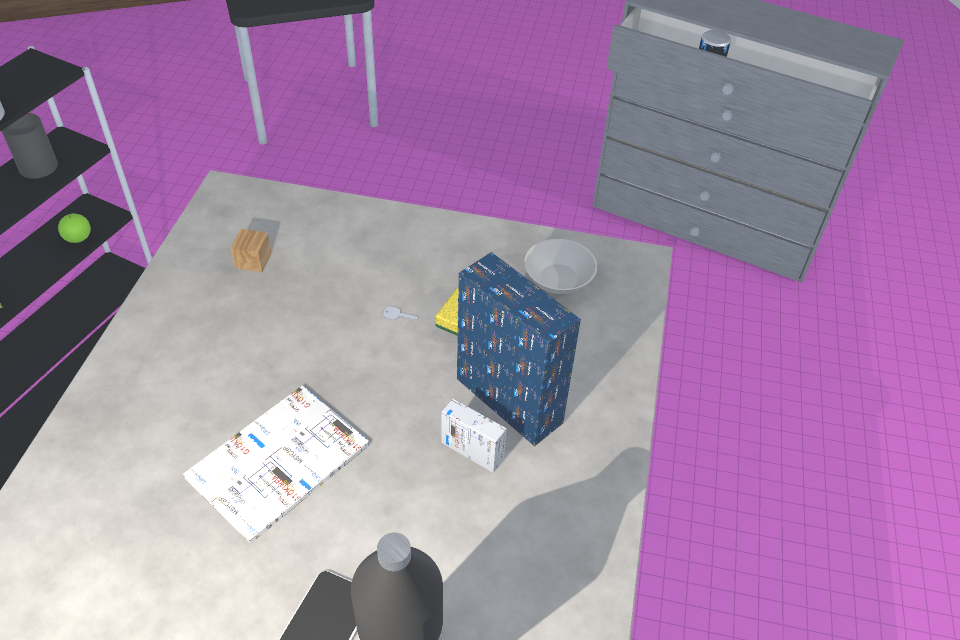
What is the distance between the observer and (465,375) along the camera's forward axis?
1309mm

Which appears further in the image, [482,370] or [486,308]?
[482,370]

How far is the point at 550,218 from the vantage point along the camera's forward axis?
2848 millimetres

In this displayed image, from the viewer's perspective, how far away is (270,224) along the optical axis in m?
1.547

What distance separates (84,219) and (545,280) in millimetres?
1211

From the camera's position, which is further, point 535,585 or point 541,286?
point 541,286

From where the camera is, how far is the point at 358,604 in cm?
85.4

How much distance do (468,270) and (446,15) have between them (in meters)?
2.717

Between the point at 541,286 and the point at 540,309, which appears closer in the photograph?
the point at 540,309

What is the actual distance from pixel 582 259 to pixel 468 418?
1.336ft

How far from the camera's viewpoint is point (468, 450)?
123.2cm

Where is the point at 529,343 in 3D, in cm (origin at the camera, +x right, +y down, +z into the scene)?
(6.1, 2.9, 113.0)

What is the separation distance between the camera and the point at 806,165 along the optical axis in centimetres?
241.8

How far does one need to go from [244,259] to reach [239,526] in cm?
47.2

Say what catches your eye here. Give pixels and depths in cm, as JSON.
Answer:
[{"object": "cube", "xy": [251, 250], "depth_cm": 143.8}, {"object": "bowl", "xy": [560, 265], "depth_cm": 149.6}]

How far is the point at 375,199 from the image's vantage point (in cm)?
159.7

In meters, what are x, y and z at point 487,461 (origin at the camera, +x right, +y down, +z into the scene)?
(0.010, 0.189, 1.221)

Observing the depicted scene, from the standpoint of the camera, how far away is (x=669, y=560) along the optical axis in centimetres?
208.4
